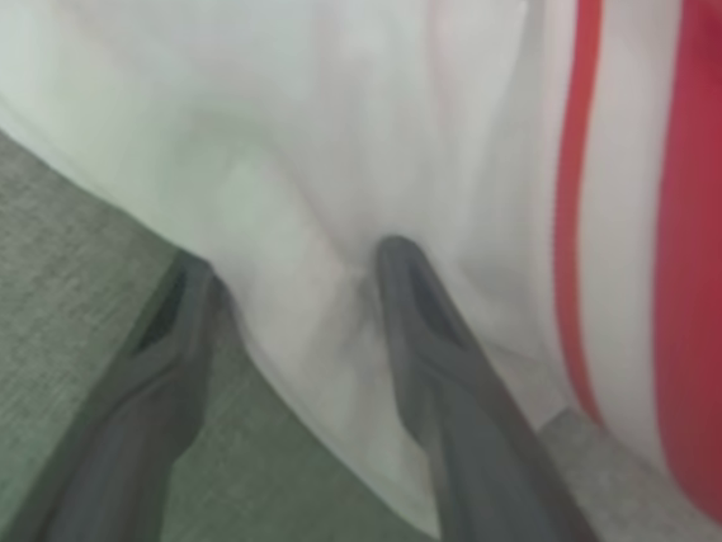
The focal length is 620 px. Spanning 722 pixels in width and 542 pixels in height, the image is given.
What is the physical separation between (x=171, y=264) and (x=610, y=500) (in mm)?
82

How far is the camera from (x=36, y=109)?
87 mm

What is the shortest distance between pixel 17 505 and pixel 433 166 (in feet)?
0.26

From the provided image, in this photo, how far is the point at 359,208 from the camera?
0.10 metres

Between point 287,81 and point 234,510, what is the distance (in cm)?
6.5

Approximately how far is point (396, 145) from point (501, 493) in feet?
0.17

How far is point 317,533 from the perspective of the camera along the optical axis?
0.317 ft

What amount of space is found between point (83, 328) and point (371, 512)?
0.05 meters

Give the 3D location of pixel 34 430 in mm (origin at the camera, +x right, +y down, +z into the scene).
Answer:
(-47, 23, 89)

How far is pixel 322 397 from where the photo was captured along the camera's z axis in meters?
0.10

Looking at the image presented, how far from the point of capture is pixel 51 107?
0.288 feet

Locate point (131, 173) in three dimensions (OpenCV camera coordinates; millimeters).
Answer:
(-35, -15, 91)

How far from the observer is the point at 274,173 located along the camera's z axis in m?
0.10

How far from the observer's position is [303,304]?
0.10m

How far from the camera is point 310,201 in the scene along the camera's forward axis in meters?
0.10

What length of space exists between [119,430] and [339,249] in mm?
42

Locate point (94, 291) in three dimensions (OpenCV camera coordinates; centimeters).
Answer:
(-3.9, 0.3, 8.9)

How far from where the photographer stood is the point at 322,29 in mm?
93
